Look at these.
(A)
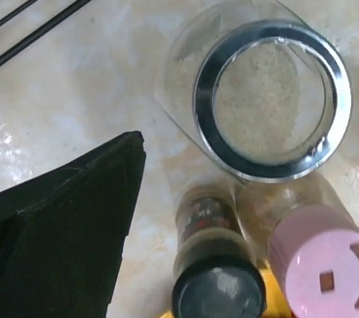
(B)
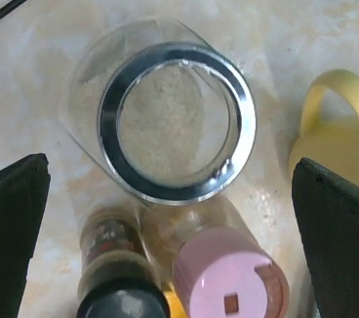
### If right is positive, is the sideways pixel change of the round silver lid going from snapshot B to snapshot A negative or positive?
Positive

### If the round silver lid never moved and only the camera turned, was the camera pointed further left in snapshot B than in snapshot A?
No

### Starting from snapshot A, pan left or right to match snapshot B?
Right

